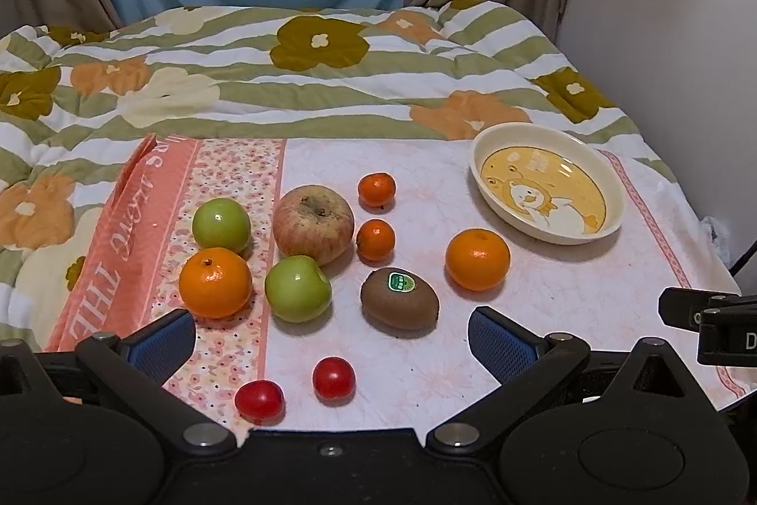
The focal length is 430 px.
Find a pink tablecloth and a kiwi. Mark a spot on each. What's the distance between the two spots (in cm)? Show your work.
Pink tablecloth: pixel (538, 315), depth ≈ 34.6 cm
Kiwi: pixel (399, 295), depth ≈ 32.4 cm
Offset in the image plane ≈ 13.8 cm
Depth offset = 34.6 − 32.4 = 2.2 cm
Straight-line distance = √(offset in the image plane² + depth offset²) = √(13.8² + 2.2²) = 14.0 cm
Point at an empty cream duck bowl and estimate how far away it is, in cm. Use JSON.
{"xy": [607, 184], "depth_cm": 44.1}
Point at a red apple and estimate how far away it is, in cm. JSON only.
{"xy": [314, 223], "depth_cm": 34.8}
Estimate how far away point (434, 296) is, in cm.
33.3
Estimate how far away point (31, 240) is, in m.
0.638
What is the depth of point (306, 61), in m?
1.019
